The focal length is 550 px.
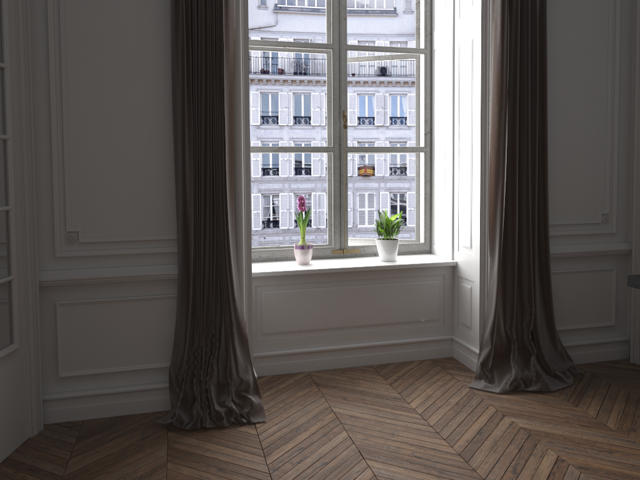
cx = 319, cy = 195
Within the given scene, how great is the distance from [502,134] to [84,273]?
2.57m

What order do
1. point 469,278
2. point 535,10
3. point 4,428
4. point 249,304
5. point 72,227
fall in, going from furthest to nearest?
1. point 469,278
2. point 535,10
3. point 249,304
4. point 72,227
5. point 4,428

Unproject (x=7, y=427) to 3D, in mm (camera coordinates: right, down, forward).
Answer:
(-1473, 1095, 2607)

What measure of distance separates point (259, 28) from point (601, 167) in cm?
434

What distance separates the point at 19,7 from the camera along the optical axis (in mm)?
2697

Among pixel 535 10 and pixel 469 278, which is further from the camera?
pixel 469 278

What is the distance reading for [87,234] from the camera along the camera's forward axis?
9.77 ft

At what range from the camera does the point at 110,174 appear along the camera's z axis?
9.83 feet

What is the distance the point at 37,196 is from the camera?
9.55ft

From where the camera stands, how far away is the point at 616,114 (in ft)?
12.4

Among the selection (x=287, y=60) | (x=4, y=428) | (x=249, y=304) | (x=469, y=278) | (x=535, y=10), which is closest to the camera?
(x=4, y=428)

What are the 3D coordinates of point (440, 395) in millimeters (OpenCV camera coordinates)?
(717, 1186, 3274)

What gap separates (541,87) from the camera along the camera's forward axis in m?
3.50

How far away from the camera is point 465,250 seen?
376cm

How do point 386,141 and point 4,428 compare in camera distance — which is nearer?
point 4,428

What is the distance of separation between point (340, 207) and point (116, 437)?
2057 millimetres

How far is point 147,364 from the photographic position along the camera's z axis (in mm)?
3080

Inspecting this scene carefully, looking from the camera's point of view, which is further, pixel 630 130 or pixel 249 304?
pixel 630 130

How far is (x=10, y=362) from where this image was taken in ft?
8.64

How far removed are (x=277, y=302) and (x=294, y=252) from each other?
37cm

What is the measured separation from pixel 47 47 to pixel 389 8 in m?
4.91

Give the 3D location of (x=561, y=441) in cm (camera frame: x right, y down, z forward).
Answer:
(119, 121, 271)

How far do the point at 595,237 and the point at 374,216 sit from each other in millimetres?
3464
